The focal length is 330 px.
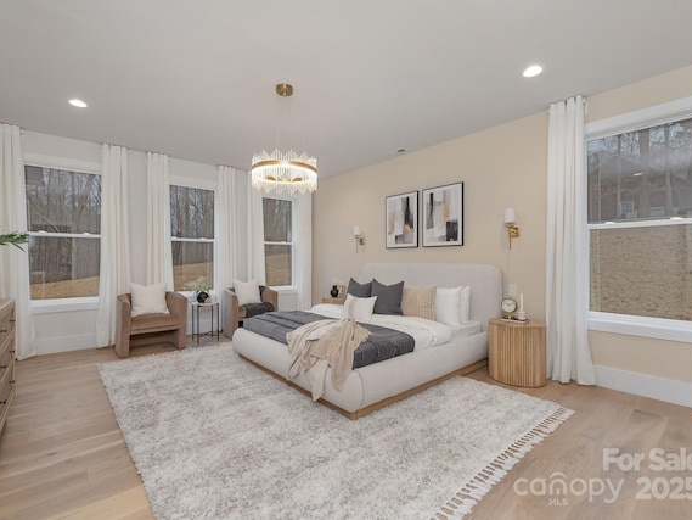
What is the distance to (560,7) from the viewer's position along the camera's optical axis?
2207 mm

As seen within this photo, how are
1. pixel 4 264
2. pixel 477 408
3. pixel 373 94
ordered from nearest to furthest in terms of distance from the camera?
pixel 477 408 < pixel 373 94 < pixel 4 264

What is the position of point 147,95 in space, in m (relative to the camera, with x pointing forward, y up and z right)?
(3.29, 1.65, -2.00)

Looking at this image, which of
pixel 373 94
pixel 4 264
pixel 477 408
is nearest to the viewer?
pixel 477 408

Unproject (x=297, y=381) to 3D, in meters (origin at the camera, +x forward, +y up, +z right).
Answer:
(3.03, -1.12, -0.45)

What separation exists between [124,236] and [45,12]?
3155 millimetres

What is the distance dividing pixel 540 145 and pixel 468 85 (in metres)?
1.22

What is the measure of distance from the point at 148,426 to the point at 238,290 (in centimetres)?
319

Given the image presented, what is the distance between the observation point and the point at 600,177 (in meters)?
3.55

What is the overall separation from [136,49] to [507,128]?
12.7 feet

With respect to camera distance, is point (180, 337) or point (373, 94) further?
point (180, 337)

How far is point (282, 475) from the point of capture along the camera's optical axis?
6.26ft

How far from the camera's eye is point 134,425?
8.02 ft

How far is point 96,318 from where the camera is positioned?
4.71 m

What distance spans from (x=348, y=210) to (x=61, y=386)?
184 inches

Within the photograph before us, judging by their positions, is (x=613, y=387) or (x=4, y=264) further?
(x=4, y=264)

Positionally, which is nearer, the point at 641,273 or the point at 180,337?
the point at 641,273

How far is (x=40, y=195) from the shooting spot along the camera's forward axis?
4.47 m

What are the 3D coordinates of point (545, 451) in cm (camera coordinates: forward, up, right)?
(221, -126, 131)

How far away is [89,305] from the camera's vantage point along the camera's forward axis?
4.67 m

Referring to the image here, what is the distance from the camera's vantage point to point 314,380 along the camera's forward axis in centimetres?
276

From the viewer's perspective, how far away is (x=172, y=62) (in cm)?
275

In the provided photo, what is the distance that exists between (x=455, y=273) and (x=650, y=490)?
8.95 ft
